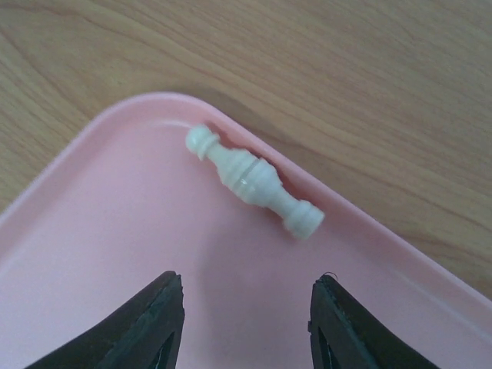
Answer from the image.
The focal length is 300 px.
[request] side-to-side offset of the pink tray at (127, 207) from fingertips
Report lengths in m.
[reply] left: 0.048
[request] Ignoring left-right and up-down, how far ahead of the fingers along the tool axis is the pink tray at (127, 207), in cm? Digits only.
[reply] 2.9
